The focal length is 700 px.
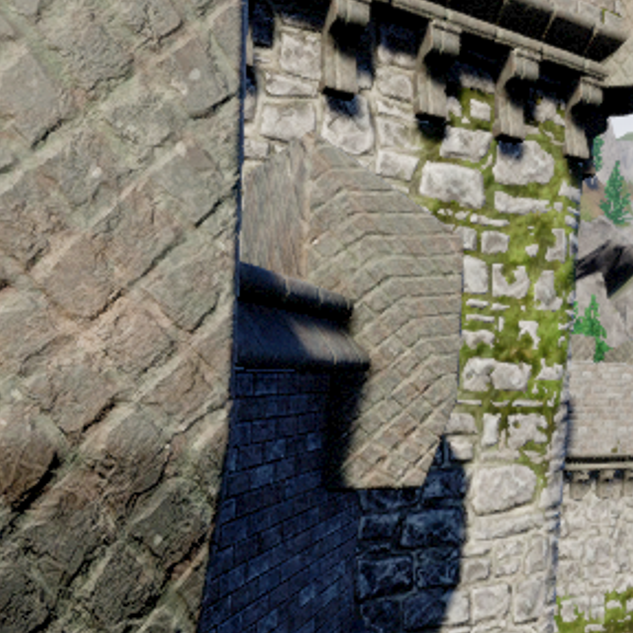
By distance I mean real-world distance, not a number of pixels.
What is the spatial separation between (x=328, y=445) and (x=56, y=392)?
9.93ft

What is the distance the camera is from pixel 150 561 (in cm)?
186

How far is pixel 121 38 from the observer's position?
5.85 ft

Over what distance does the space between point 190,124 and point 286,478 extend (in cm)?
257

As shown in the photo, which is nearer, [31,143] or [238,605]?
[31,143]

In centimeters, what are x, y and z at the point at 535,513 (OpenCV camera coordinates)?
(256, 230, 773)

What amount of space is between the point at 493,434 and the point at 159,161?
21.1 feet

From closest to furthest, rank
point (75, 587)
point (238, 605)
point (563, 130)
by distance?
point (75, 587) < point (238, 605) < point (563, 130)

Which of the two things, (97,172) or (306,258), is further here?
(306,258)

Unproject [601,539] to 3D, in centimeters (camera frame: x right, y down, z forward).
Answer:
(820, 642, 1875)

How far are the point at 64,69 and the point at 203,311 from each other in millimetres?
600

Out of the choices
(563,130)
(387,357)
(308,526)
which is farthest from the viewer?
(563,130)

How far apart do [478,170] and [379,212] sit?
3.23 meters

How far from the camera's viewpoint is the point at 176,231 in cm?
180

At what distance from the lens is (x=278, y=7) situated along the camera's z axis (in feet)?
22.3

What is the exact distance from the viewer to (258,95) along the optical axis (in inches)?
264

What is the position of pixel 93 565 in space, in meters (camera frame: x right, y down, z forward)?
(-0.56, 0.64, 1.81)

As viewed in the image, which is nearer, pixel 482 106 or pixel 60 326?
pixel 60 326

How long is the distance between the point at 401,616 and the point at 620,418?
13.8 m

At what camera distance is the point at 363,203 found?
4.72m

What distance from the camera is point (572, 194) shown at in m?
8.18

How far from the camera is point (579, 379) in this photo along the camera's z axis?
18.0 metres

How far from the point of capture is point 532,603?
7.67 meters
